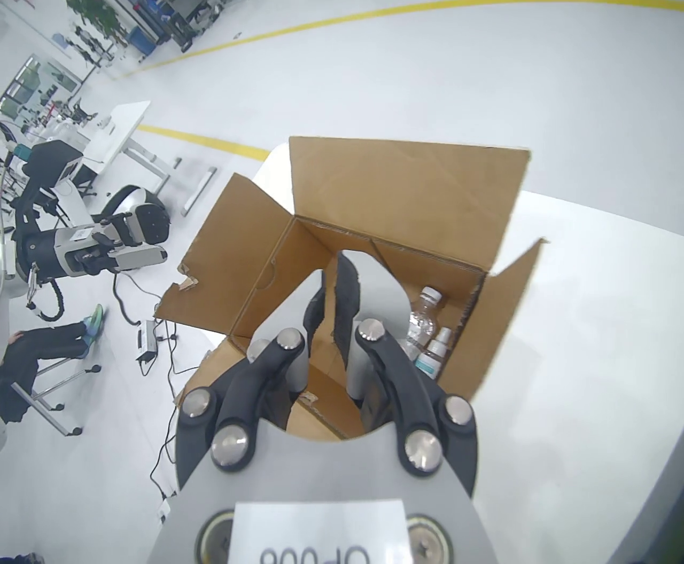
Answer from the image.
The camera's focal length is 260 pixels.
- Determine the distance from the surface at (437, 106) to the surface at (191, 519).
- 168.4 centimeters
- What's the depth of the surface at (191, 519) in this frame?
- 4.6 centimeters
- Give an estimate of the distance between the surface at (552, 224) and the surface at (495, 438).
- 33.4 centimeters
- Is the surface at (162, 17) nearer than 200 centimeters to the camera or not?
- no
